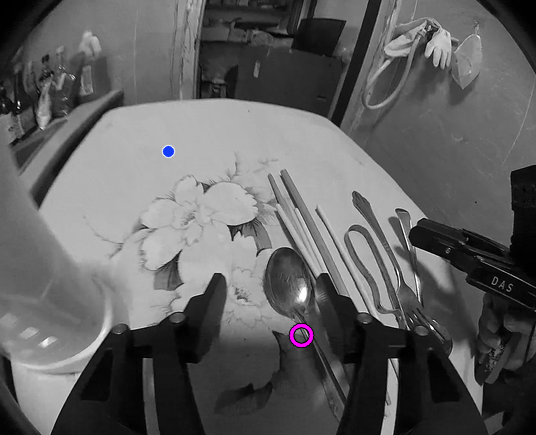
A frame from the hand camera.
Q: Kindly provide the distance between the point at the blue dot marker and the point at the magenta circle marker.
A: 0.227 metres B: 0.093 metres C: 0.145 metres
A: A: 0.227 metres
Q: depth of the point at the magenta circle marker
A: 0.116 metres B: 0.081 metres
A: A: 0.116 metres
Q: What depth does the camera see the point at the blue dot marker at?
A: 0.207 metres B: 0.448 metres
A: A: 0.207 metres
